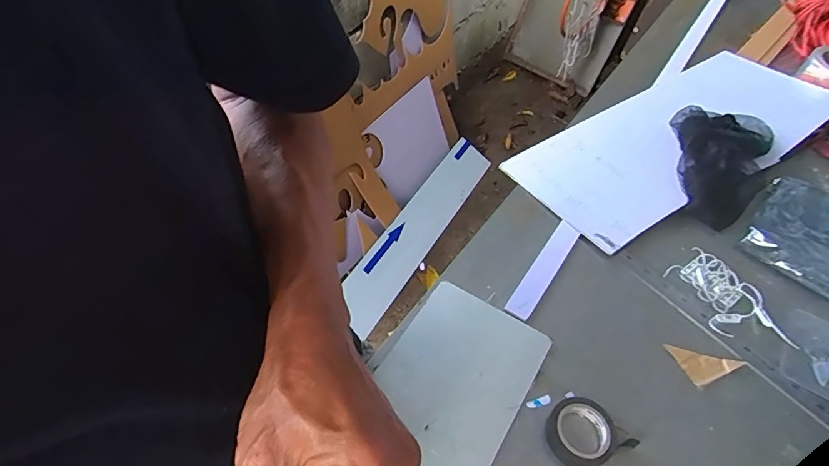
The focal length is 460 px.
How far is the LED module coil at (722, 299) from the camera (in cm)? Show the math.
Edge pixels: (698, 247), (794, 348)
Physical span ≈ 15.8 cm
Apparent span = √((794 − 698)² + (348 − 247)²) = 139 px
Depth = focal length × physical span ÷ apparent span = 460 × 15.8 ÷ 139 = 52.3 cm
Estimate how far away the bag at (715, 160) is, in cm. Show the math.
Edge pixels: (721, 114), (721, 231)
Physical span ≈ 16.4 cm
Apparent span = 231 − 114 = 117 px
Depth = focal length × physical span ÷ apparent span = 460 × 16.4 ÷ 117 = 64.5 cm
